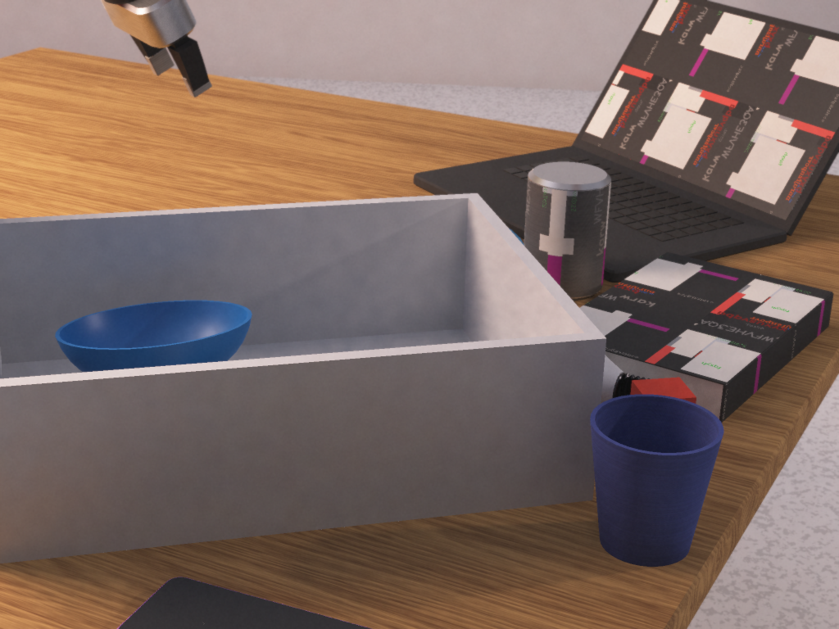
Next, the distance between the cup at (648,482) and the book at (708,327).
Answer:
33.1 centimetres
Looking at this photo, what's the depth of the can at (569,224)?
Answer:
128.2 centimetres
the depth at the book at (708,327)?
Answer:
118.7 centimetres
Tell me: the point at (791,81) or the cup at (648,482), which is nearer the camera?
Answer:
the cup at (648,482)
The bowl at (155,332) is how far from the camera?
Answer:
111.4 centimetres
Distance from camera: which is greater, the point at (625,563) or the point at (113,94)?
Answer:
the point at (113,94)
